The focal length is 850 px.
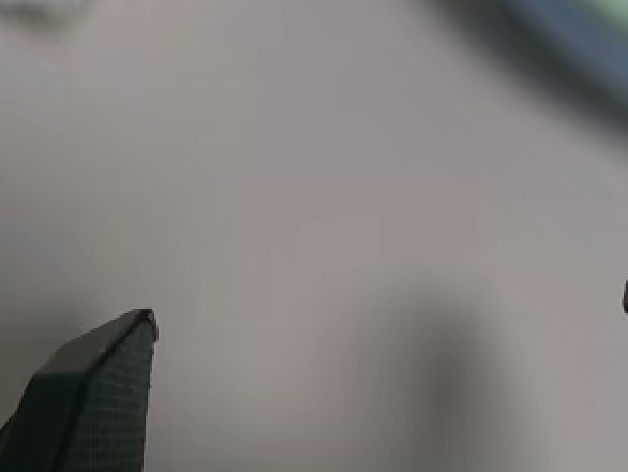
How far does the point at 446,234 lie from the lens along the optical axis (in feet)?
0.553

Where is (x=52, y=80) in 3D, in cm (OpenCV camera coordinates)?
(-5.5, -3.3, 18.0)

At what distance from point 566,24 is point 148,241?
99 millimetres

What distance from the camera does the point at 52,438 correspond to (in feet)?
0.295

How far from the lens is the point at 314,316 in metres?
0.159

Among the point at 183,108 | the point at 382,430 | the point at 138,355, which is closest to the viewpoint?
the point at 138,355

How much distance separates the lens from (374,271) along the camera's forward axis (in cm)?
16.4

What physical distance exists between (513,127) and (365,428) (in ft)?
0.243

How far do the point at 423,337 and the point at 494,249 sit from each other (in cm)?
2.4

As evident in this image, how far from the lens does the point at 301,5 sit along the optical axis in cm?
19.4

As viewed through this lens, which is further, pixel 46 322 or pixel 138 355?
pixel 46 322

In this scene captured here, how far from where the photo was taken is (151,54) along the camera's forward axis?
0.185 meters

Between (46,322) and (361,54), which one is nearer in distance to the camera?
(46,322)

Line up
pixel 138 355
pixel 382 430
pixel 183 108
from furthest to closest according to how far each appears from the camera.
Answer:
pixel 183 108
pixel 382 430
pixel 138 355

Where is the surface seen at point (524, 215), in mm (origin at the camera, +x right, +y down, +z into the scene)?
(43, -4, 172)

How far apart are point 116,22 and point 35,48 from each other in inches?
0.72

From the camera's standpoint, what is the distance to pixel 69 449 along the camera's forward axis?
8.9 centimetres

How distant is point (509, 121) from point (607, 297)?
44mm

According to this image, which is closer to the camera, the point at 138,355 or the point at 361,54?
the point at 138,355

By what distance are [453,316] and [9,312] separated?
83 millimetres

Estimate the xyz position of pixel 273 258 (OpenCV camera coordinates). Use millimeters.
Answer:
(-8, 4, 164)

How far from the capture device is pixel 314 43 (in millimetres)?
189

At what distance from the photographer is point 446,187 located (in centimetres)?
17.4
